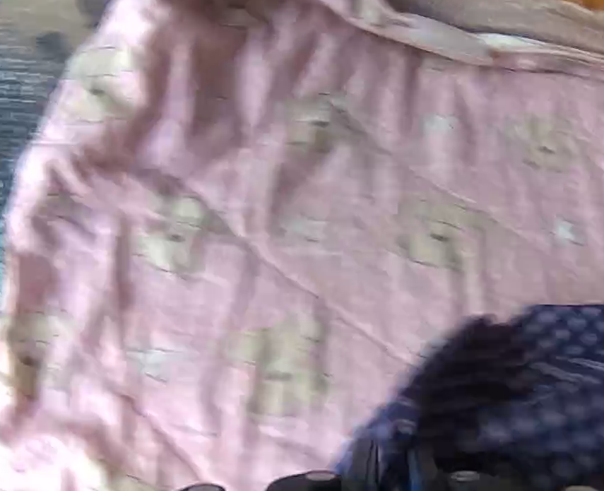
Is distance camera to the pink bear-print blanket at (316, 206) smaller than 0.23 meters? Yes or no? No.
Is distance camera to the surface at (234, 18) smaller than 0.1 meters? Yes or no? No.
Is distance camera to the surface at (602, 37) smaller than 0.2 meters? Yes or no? No.
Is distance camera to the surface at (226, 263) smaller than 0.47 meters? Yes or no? Yes.
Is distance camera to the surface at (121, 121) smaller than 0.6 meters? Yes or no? Yes.
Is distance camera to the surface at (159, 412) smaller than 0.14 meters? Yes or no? No.
